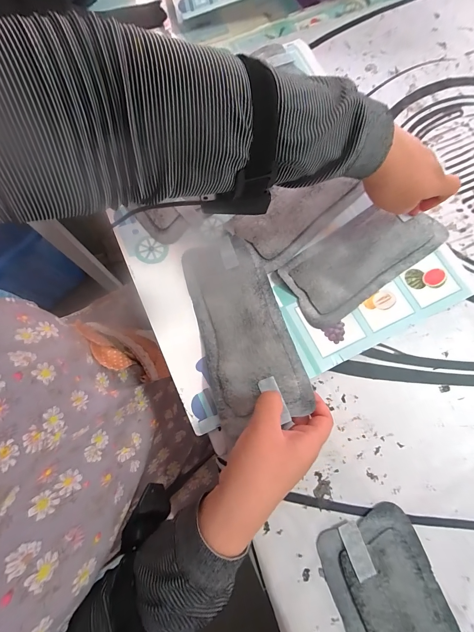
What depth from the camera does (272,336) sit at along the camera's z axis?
0.31 meters

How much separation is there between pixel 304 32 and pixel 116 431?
68.3 cm

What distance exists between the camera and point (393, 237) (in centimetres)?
37.0

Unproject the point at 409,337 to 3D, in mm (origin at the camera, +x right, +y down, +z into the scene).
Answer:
(209, 26, 342)

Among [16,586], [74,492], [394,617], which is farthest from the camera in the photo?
[394,617]

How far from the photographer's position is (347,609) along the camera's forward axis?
0.27m

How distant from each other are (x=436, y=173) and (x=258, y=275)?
0.677 ft

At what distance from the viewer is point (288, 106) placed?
19.6 cm

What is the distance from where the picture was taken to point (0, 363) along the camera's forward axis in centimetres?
20.1

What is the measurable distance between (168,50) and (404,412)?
387mm

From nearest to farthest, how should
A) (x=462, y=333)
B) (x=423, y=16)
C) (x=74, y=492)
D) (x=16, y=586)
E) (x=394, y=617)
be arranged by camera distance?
(x=16, y=586) < (x=74, y=492) < (x=394, y=617) < (x=462, y=333) < (x=423, y=16)

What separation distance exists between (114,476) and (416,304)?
1.287ft

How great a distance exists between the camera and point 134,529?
10.70 inches

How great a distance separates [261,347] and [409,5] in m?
0.67

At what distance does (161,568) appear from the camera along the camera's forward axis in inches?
8.74

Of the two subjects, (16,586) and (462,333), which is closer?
(16,586)

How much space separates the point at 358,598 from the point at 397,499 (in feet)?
0.32

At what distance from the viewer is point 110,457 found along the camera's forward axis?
282 mm

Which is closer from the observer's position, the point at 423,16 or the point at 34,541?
the point at 34,541

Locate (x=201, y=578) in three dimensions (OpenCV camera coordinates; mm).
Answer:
(-26, 194, 208)

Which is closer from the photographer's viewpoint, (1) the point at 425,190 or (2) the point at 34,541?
(2) the point at 34,541

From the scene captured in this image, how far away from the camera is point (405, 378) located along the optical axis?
0.33 metres

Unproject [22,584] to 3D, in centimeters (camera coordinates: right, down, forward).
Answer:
(-13.9, 17.4, 18.3)
